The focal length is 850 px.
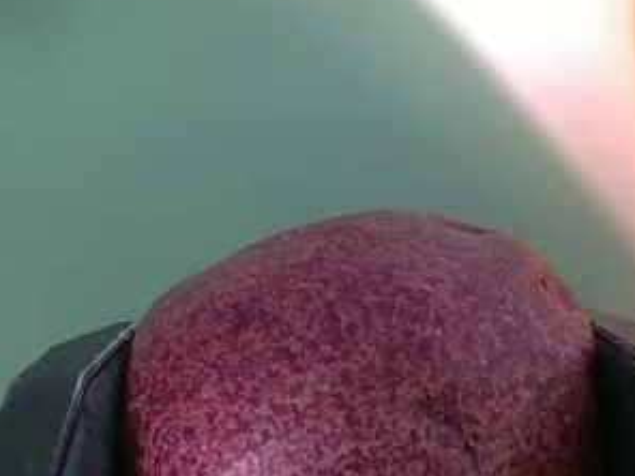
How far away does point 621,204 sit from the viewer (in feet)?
0.61

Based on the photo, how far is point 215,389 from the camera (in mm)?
78

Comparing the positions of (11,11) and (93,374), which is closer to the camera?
(93,374)

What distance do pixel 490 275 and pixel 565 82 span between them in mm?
129

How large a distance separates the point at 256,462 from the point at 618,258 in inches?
4.93

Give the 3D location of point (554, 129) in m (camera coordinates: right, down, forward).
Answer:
(0.053, -0.024, 0.194)

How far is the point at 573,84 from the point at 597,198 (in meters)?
0.03

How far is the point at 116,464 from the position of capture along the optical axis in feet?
0.26

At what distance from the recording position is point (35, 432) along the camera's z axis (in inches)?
2.75

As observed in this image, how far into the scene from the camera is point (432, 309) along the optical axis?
0.08 metres

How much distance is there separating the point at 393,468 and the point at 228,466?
14mm

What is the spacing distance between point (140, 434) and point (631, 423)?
0.05 metres

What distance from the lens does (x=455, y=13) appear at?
0.21 m

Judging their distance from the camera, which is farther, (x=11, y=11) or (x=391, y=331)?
(x=11, y=11)

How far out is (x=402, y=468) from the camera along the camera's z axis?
7.3 cm

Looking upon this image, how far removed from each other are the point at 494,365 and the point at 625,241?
0.369 feet

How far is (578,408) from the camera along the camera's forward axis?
0.274ft

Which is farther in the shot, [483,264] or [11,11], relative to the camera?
[11,11]

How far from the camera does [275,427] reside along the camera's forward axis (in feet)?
0.24

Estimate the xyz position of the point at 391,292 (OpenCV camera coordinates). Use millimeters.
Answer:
(7, 5, 82)

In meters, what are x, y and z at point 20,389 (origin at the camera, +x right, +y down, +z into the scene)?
(-0.028, 0.014, 0.077)
